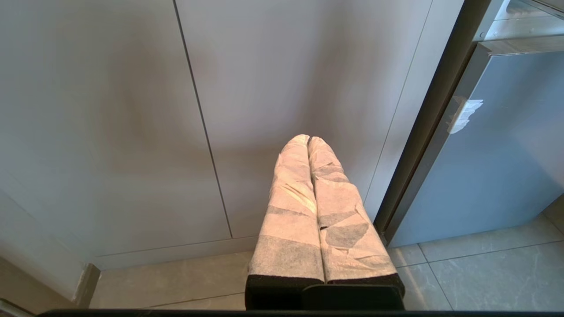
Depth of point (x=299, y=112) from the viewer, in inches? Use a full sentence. Along the camera's viewing axis, point (x=299, y=112) is 26 inches out.
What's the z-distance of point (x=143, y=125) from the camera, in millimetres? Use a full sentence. From the viewpoint of this photo, point (x=143, y=125) is 595 millimetres away.
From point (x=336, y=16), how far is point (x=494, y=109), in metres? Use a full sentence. From point (x=336, y=16) to point (x=494, y=109) it is 0.42 metres.
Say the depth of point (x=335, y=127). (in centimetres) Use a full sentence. Looking through the camera, point (x=335, y=127) is about 70 centimetres away.
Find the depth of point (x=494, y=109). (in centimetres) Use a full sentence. From where the picture was taken, point (x=494, y=109) is about 64 centimetres away.
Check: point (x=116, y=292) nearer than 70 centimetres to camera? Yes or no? no
